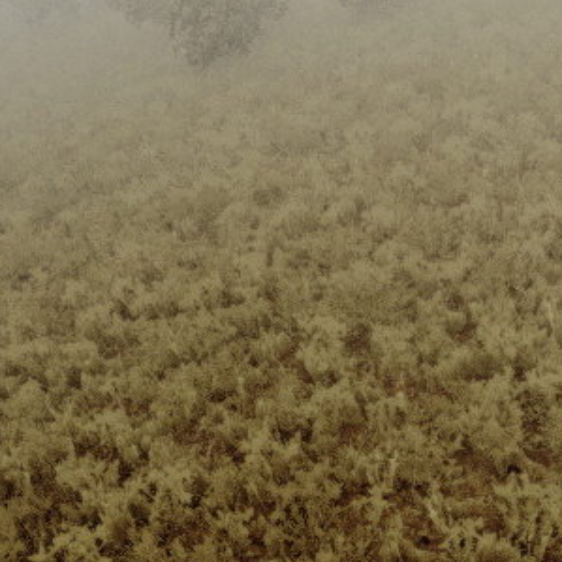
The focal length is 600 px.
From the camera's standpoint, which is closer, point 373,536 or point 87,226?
point 373,536

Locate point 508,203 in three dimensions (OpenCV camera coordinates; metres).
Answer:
(3.25, -1.13, 9.04)

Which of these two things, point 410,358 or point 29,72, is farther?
point 29,72

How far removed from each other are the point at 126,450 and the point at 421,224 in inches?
182

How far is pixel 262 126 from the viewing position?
12459mm

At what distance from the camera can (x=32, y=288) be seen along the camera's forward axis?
950 centimetres

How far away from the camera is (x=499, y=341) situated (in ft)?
19.7

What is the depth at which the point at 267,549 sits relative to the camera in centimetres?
499

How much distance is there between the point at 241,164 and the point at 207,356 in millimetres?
4993

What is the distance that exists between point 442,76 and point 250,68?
234 inches

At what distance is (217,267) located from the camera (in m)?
8.03

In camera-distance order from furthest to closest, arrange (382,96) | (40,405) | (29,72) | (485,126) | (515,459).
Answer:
(29,72)
(382,96)
(485,126)
(40,405)
(515,459)

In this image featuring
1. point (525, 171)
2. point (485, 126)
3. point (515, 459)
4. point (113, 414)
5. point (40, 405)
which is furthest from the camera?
point (485, 126)

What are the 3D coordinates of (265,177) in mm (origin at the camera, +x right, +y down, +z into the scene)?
(-300, -1825, 10502)

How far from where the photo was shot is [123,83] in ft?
59.9

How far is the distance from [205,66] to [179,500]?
49.2ft

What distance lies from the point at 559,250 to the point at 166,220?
5685mm

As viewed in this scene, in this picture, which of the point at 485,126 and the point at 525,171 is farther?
the point at 485,126

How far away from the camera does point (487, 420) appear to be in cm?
559

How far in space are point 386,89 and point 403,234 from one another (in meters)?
5.71

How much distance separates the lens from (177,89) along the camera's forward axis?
1572cm

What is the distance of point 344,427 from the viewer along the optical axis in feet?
20.1

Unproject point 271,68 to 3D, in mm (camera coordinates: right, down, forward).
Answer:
(-312, -5843, 16369)
